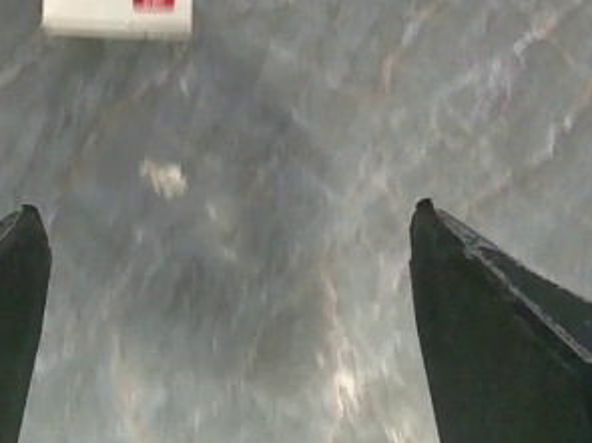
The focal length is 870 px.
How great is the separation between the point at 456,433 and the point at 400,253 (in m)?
0.081

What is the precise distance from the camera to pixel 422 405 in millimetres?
209

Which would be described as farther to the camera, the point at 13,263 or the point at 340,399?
the point at 340,399

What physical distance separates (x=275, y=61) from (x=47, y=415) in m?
0.093

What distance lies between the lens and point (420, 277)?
14.8 cm

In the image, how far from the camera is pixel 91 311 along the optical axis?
0.191m

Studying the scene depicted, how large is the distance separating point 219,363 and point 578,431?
12.5 centimetres

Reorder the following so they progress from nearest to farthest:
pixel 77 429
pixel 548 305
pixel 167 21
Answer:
1. pixel 548 305
2. pixel 167 21
3. pixel 77 429

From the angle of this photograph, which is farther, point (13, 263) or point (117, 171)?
point (117, 171)

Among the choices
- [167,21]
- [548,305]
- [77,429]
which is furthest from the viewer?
[77,429]

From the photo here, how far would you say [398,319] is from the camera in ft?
0.675

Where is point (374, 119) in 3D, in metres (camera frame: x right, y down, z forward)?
(0.018, -0.024, 0.200)

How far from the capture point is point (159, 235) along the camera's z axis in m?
0.193

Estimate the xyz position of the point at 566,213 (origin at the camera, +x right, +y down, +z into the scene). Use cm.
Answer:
(6.4, -0.2, 21.2)

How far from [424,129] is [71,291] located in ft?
0.289

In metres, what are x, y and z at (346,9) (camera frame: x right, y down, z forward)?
(0.011, -0.049, 0.196)

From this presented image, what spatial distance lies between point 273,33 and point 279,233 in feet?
0.149

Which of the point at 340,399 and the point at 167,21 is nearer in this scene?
the point at 167,21

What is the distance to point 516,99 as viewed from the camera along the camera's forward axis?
206mm

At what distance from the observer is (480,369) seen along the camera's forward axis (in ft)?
0.370

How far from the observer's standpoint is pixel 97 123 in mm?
187

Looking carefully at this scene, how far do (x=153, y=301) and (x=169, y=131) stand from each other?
38 millimetres

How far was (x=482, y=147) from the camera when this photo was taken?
20.6 centimetres
